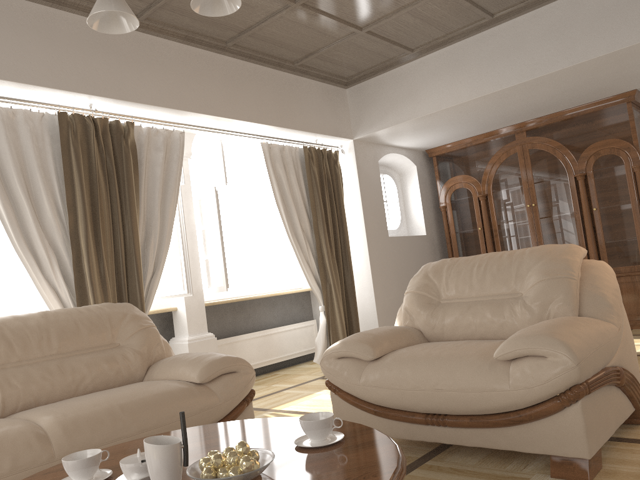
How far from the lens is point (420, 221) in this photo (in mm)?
6769

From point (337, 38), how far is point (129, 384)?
3.29 m

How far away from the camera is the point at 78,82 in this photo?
12.1 feet

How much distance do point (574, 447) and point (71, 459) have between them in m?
1.75

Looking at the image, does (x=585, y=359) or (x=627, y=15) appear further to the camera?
(x=627, y=15)

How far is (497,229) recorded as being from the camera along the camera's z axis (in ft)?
20.9

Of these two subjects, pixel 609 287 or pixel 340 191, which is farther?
pixel 340 191

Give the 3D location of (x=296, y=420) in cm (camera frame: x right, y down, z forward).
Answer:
(-8, 63, 194)

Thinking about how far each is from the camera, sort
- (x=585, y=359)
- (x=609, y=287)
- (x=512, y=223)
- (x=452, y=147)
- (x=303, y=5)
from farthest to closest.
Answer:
(x=452, y=147) > (x=512, y=223) > (x=303, y=5) > (x=609, y=287) > (x=585, y=359)

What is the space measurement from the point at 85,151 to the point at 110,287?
942 millimetres

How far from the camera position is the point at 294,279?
6.38 metres

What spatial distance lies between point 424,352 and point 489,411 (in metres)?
0.41

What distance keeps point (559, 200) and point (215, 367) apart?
453cm

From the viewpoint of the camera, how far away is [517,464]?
231cm

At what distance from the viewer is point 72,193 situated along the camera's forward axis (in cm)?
366

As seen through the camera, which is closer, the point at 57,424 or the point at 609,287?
the point at 57,424

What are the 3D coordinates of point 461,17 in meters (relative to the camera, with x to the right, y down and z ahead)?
(1.19, -1.87, 4.65)

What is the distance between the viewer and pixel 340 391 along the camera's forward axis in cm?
281

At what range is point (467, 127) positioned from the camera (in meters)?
5.99

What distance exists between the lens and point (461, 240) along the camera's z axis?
6665mm

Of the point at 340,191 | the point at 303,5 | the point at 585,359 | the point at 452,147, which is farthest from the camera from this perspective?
the point at 452,147

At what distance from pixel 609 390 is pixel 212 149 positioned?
3.80 m

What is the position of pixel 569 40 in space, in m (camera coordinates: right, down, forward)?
(1.99, -1.59, 4.42)
